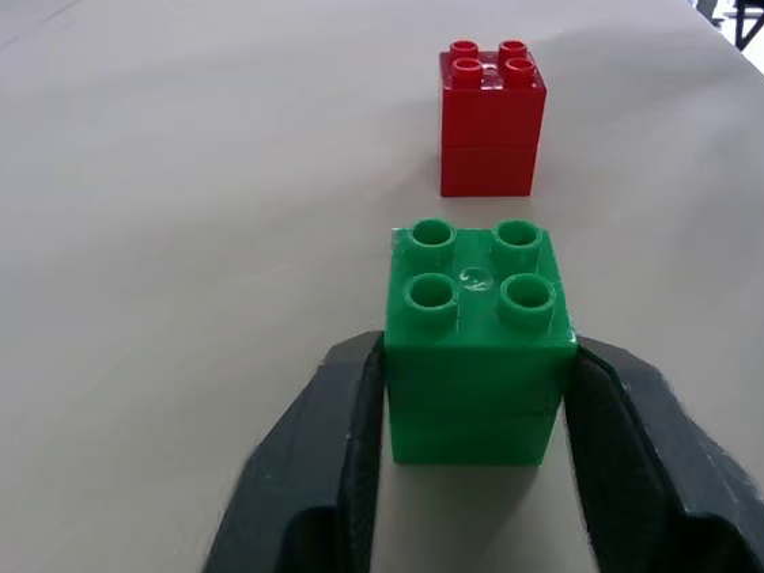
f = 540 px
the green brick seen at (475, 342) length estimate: 4.8 centimeters
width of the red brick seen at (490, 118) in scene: 3.1 centimeters
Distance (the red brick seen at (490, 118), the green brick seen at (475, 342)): 10.4 centimeters
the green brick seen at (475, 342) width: 3.1 centimeters
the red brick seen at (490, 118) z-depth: 16.7 centimeters
